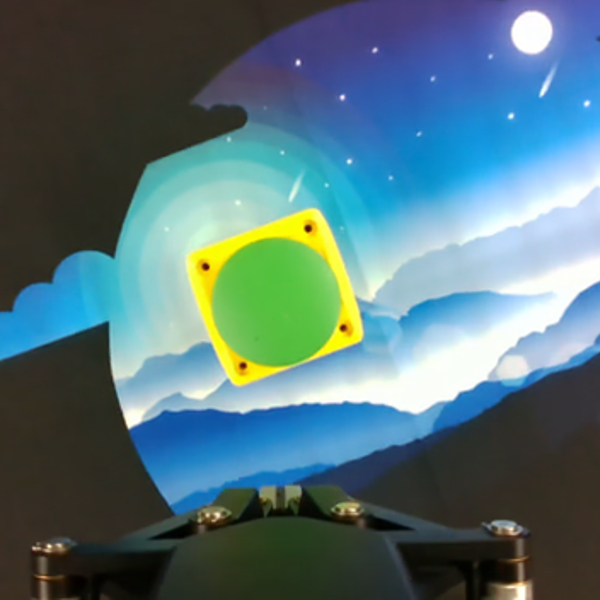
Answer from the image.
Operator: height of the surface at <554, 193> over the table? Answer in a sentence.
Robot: The surface at <554, 193> is 0.0 cm above the table.
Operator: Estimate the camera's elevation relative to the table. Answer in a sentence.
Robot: The camera is 43.2 cm above the table.
